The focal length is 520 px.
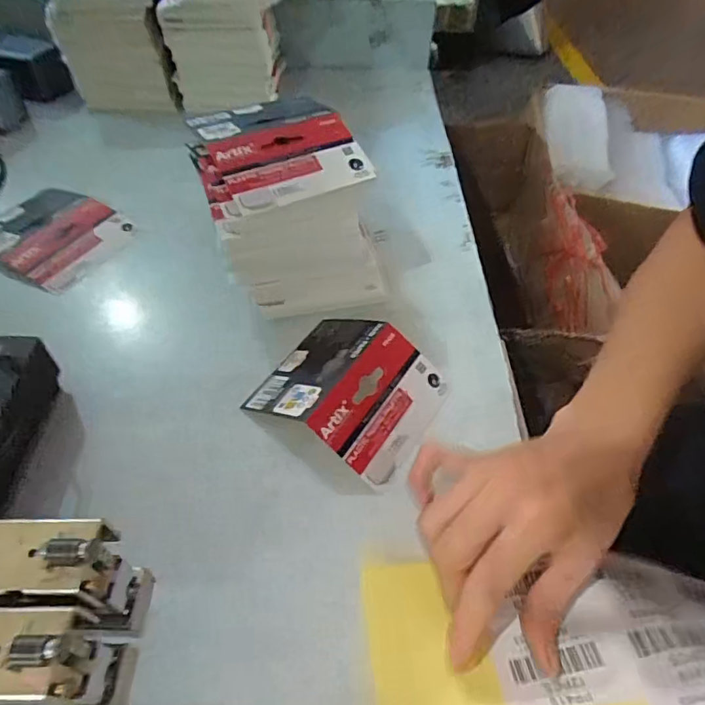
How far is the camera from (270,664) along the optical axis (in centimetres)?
26.1

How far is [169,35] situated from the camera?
1.860 ft

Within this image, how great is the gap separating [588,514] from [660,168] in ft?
3.646

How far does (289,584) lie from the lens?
0.284 meters

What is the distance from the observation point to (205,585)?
11.18 inches

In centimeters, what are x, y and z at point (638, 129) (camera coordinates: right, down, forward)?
(59.6, -46.5, 108.6)

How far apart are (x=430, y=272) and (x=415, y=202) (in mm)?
98

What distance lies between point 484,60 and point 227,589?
231.1cm

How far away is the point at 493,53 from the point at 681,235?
2090mm

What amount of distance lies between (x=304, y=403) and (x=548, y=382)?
332 mm

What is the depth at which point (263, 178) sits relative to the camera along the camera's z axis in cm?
34.9

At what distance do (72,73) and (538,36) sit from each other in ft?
7.339

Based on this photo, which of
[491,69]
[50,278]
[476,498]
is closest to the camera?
[476,498]

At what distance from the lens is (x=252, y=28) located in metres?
0.565

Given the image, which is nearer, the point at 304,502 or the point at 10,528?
the point at 10,528

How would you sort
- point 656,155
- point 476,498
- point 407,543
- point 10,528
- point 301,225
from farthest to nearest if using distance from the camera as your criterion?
point 656,155 > point 301,225 > point 407,543 > point 476,498 > point 10,528

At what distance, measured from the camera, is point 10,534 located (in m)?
0.182

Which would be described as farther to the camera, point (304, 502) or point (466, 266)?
point (466, 266)

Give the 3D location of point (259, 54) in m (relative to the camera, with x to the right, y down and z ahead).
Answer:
(-0.105, -0.337, 0.589)

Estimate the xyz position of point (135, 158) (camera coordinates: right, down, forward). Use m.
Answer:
(-0.234, -0.209, 0.560)

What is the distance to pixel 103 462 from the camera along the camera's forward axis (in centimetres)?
32.3

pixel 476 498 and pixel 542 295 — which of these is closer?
pixel 476 498

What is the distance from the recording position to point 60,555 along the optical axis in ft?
0.568
